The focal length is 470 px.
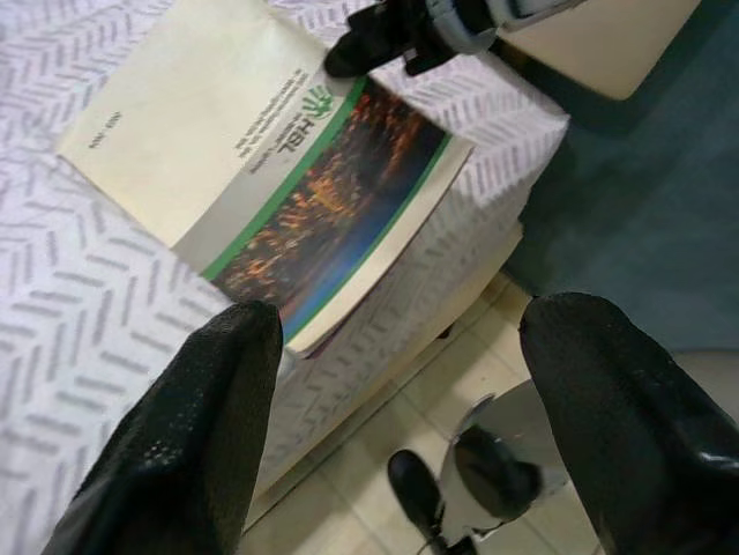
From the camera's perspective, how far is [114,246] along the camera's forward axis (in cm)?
34.1

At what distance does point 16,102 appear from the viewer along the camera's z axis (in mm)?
409

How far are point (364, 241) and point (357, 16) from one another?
0.15 metres

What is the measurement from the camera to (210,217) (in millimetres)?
361

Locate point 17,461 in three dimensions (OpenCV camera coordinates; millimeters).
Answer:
(-205, 107, 265)

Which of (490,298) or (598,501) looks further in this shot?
(490,298)

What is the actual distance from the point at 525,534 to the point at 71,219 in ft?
2.46

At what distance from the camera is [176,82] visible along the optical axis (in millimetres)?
390

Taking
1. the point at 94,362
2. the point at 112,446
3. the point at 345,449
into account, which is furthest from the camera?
the point at 345,449

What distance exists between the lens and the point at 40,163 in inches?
14.71

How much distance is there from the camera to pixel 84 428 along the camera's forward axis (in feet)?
0.93

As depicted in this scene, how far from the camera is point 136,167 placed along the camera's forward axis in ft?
1.24

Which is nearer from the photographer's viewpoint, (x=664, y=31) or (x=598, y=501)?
(x=598, y=501)

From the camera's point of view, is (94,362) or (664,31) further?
(664,31)

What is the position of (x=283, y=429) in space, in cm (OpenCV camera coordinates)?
(-8.0, 13.7, 41.4)

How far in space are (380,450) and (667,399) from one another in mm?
750

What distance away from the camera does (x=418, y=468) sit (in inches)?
28.90

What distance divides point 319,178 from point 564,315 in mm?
297

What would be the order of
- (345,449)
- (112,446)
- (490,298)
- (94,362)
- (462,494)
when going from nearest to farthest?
(112,446) → (94,362) → (462,494) → (345,449) → (490,298)

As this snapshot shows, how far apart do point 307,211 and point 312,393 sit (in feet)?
0.53

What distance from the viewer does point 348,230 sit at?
0.35 m

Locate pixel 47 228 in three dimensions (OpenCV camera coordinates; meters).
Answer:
(-0.242, -0.035, 0.342)

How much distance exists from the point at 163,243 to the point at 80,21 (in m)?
0.32
